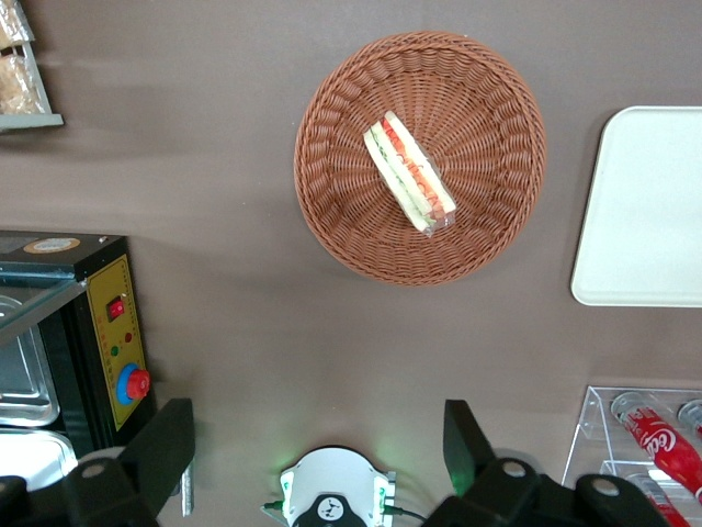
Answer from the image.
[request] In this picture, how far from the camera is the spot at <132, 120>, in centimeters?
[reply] Approx. 54.0 cm
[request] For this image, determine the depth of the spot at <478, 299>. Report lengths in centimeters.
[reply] Approx. 61.7 cm
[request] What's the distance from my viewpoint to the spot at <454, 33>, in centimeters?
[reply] Approx. 44.3 cm
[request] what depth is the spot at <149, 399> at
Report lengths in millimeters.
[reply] Approx. 683 mm
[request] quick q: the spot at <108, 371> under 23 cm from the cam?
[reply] No
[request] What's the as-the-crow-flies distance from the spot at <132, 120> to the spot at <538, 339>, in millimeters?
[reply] Approx. 641 mm
